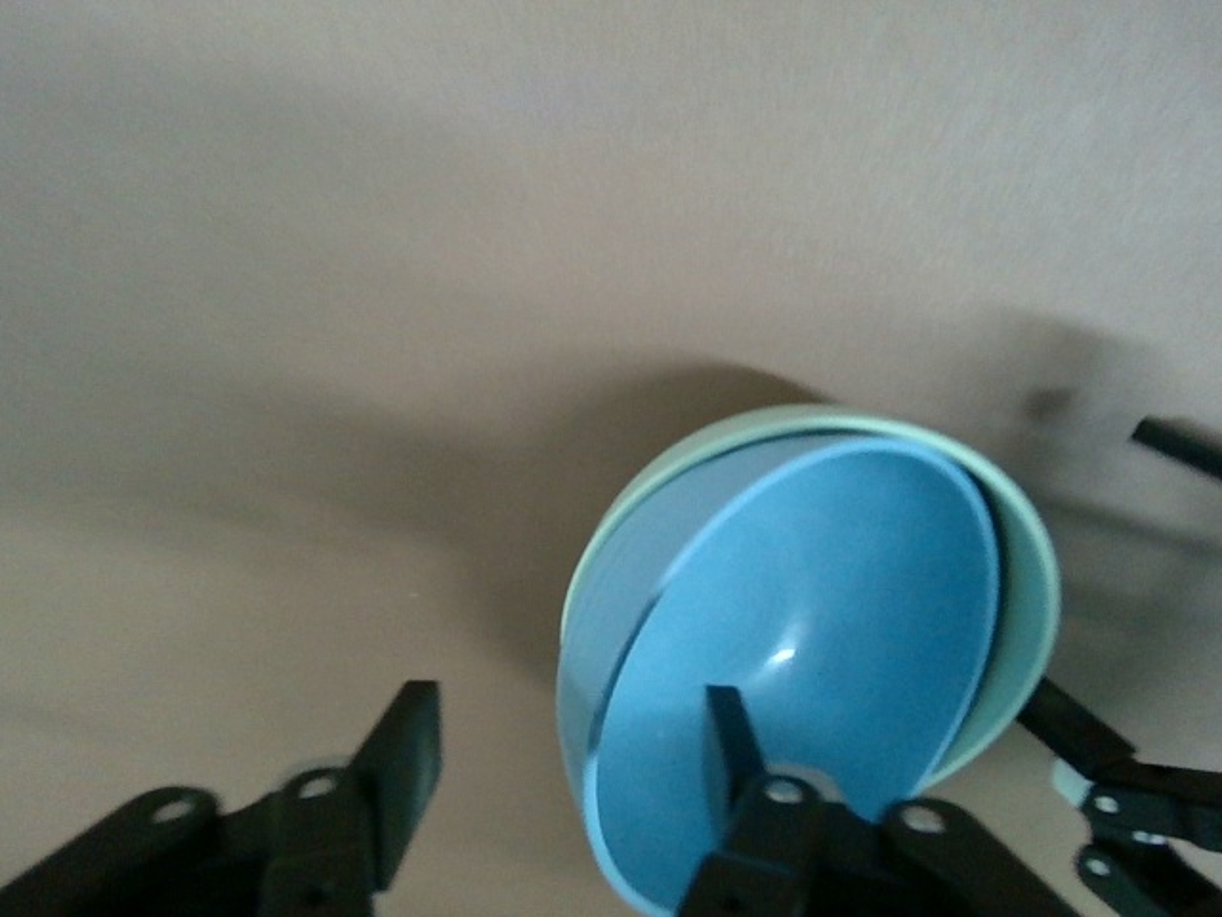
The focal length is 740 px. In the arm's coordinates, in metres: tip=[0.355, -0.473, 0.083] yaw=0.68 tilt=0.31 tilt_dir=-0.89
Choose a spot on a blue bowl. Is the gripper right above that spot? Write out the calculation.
Blue bowl: at (816, 574)
Going straight down, the gripper lands at: (570, 746)
Gap right in the image ≈ 0.071 m
Gap up in the image ≈ 0.004 m
Image right, in the arm's axes = (cos(yaw), sin(yaw)) = (cos(0.68), sin(0.68)) = (0.778, 0.629)
Image up, in the arm's axes = (-sin(yaw), cos(yaw)) = (-0.629, 0.778)
Move = gap right · image right + gap up · image up = 0.071 · (0.778, 0.629) + 0.004 · (-0.629, 0.778) = (0.053, 0.048) m
New position = tip + move = (0.355, -0.473) + (0.053, 0.048) = (0.408, -0.425) m
Length of the move = √(0.053² + 0.048²) = 0.072 m
Lined up (within 0.02 m)? 0.072 ≥ 0.02, so no
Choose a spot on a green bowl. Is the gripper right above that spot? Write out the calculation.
Green bowl: at (1028, 616)
Going straight down, the gripper lands at: (570, 746)
Gap right in the image ≈ 0.124 m
Gap up in the image ≈ 0.002 m
Image right, in the arm's axes = (cos(yaw), sin(yaw)) = (cos(0.68), sin(0.68)) = (0.778, 0.629)
Image up, in the arm's axes = (-sin(yaw), cos(yaw)) = (-0.629, 0.778)
Move = gap right · image right + gap up · image up = 0.124 · (0.778, 0.629) + 0.002 · (-0.629, 0.778) = (0.095, 0.080) m
New position = tip + move = (0.355, -0.473) + (0.095, 0.080) = (0.450, -0.393) m
Length of the move = √(0.095² + 0.080²) = 0.124 m
Lined up (within 0.02 m)? 0.124 ≥ 0.02, so no
